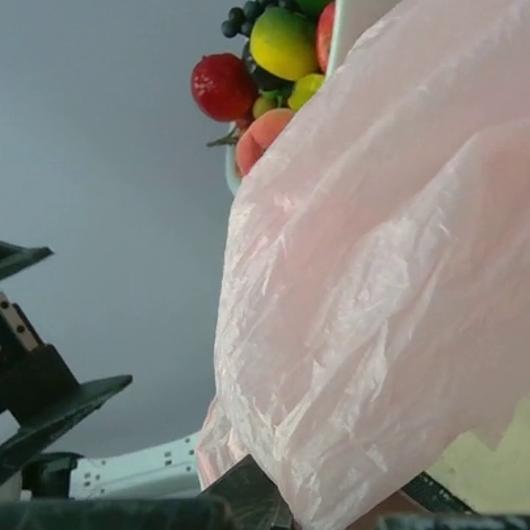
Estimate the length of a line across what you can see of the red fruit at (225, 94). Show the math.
Real span ~ 7.4 cm
Edges: (206, 57), (238, 118)
Span in the image = sqrt((238 - 206)**2 + (118 - 57)**2) = 69 px
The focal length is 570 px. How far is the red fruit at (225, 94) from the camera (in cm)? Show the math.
Distance from the camera = focal length * real span / span in the image = 570 * 7.4 / 69 = 61.1 cm
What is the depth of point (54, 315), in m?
0.834
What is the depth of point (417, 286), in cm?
10.5
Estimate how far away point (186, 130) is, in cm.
85.0
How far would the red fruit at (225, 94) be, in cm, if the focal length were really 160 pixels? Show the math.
Distance from the camera = focal length * real span / span in the image = 160 * 7.4 / 69 = 17.2 cm
